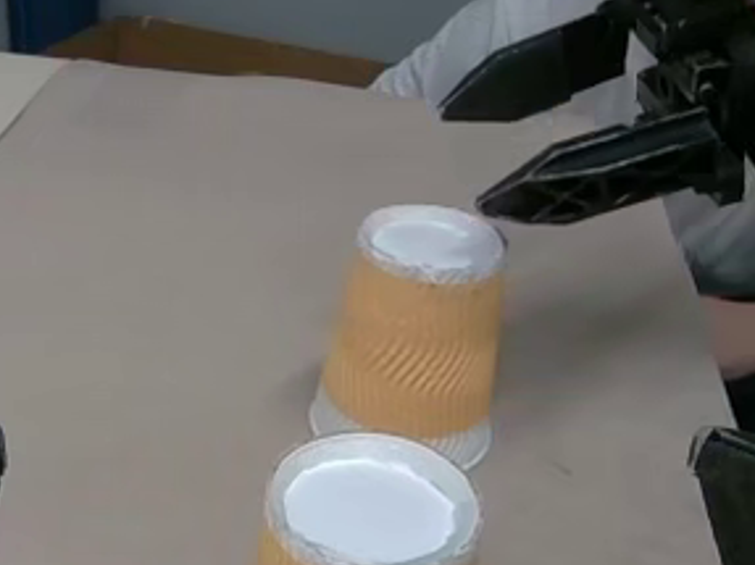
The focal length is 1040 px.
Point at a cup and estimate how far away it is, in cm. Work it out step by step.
Pixel: (411, 361)
Edges: (342, 310), (499, 347)
Size in pixels = √((499 − 342)² + (347 − 310)²) = 161 px
Actual size ≈ 5.8 cm
Distance = focal length × actual size ÷ size in pixels = 1040 × 5.8 ÷ 161 = 37.5 cm
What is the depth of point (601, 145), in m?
0.335
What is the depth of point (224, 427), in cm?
39.9
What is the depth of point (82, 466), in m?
0.376
